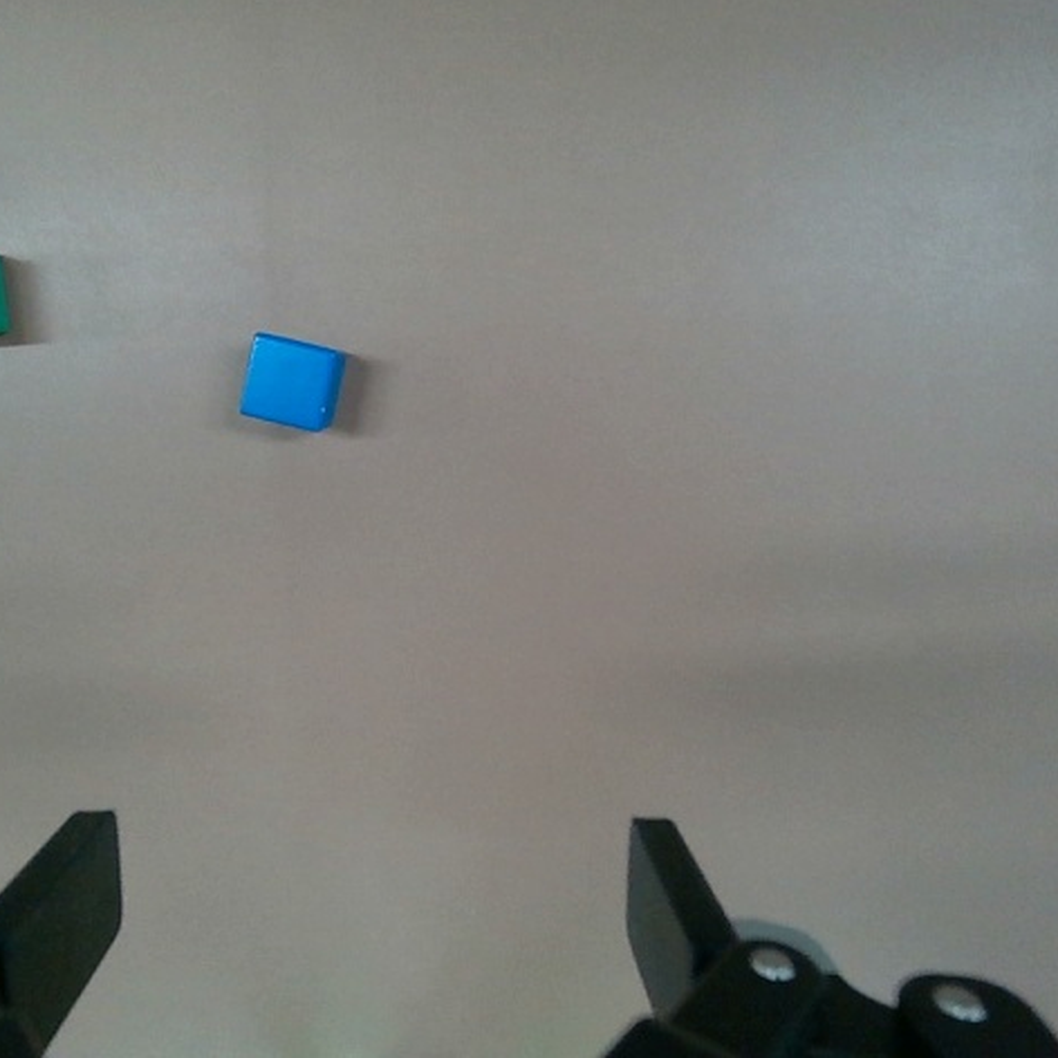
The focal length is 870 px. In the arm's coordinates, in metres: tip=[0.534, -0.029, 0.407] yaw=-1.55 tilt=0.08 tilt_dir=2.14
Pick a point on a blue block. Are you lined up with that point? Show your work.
Blue block: at (292, 375)
Where the gripper would land: (459, 517)
Gap right in the picture ≈ -0.095 m
Gap up in the picture ≈ 0.092 m
Picture right, in the arm's axes = (cos(yaw), sin(yaw)) = (cos(-1.55), sin(-1.55)) = (0.021, -1.000)
Picture up, in the arm's axes = (-sin(yaw), cos(yaw)) = (1.000, 0.021)
Move = gap right * picture right + gap up * picture up = -0.095 * (0.021, -1.000) + 0.092 * (1.000, 0.021) = (0.090, 0.097) m
New position = tip + move = (0.534, -0.029) + (0.090, 0.097) = (0.624, 0.068) m
Length of the move = sqrt(0.090^2 + 0.097^2) = 0.132 m
Lined up (within 0.02 m)? 0.132 >= 0.02, so no
